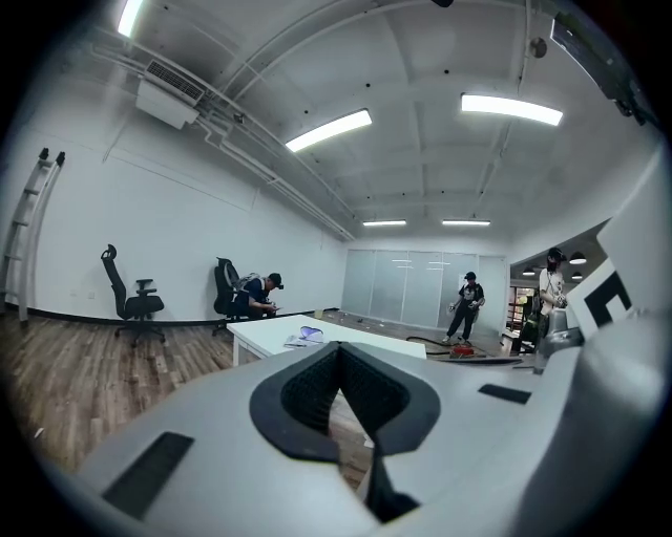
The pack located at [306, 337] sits 61 cm from the camera.
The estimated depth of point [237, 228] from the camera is 243 cm.
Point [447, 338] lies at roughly 282 cm from the camera.
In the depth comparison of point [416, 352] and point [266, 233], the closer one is point [416, 352].
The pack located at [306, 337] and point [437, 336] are 383 cm apart.
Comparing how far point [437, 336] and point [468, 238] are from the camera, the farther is point [468, 238].
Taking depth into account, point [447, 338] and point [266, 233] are 437 cm apart.
